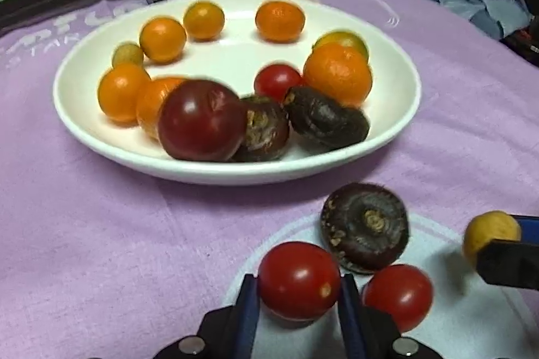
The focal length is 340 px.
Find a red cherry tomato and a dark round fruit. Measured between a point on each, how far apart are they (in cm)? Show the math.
Red cherry tomato: pixel (298, 281), depth ≈ 10.8 cm
Dark round fruit: pixel (365, 228), depth ≈ 14.5 cm
Difference across the image ≈ 3.3 cm
Depth difference = 14.5 - 10.8 = 3.7 cm
Straight-line distance = √(difference across the image² + depth difference²) = √(3.3² + 3.7²) = 5.0 cm
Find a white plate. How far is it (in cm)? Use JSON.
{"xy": [398, 125], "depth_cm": 16.7}
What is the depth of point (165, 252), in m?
0.143
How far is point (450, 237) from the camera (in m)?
0.171
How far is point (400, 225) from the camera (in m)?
0.151
